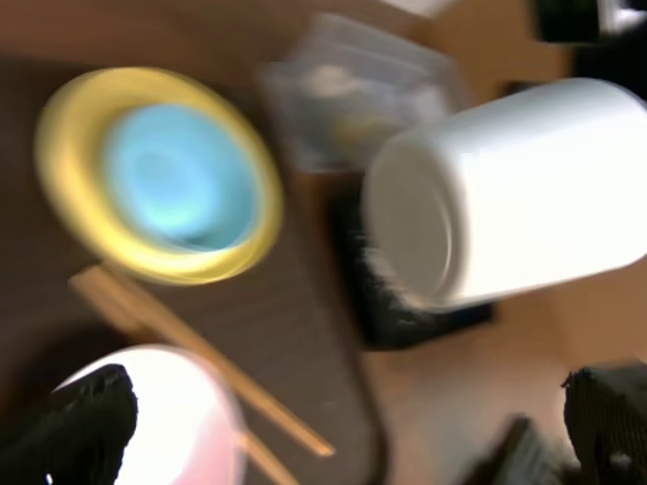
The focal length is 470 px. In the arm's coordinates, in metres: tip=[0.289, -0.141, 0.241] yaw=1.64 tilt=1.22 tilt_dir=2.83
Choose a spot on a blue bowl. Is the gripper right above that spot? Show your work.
Blue bowl: pixel (178, 169)
Where the gripper would land: (0, 479)
Offset right in the image: about 0.035 m
Offset up in the image: about 0.221 m
Image right, in the arm's axes = (cos(yaw), sin(yaw)) = (cos(1.64), sin(1.64)) = (-0.069, 0.998)
Image up, in the arm's axes = (-sin(yaw), cos(yaw)) = (-0.998, -0.069)
Move = offset right * image right + offset up * image up = 0.035 * (-0.069, 0.998) + 0.221 * (-0.998, -0.069) = (-0.223, 0.020) m
Target = tip + move = (0.289, -0.141) + (-0.223, 0.020) = (0.066, -0.121) m
Length of the move = sqrt((-0.223)^2 + 0.020^2) = 0.224 m
Lined up (within 0.02 m)? 0.224 >= 0.02, so no
